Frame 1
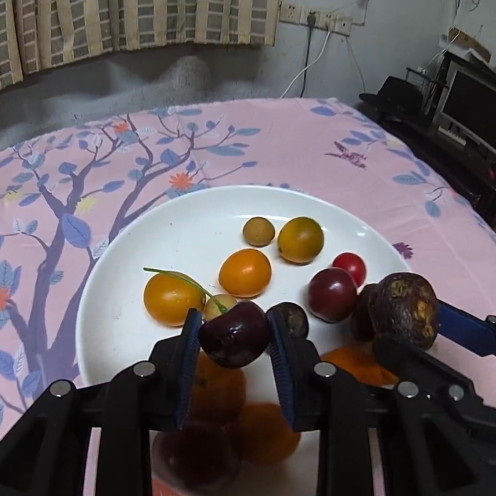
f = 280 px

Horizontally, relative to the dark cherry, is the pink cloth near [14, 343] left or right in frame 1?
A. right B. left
B. left
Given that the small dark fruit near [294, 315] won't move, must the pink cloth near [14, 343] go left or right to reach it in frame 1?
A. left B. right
B. right
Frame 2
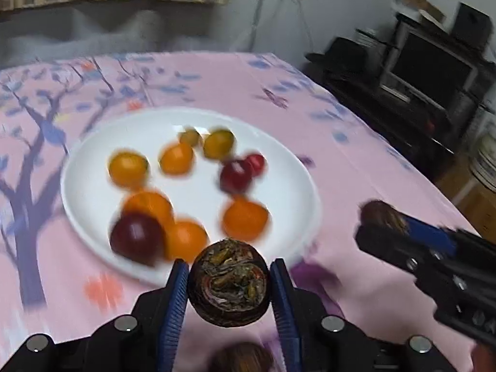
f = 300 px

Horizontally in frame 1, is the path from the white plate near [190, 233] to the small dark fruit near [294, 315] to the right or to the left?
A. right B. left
A. right
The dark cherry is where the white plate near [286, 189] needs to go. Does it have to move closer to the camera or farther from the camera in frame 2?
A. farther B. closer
B. closer
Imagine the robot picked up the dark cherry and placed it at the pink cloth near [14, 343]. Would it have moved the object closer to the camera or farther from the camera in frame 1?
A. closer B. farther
B. farther
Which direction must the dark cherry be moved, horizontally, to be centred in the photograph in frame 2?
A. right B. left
A. right
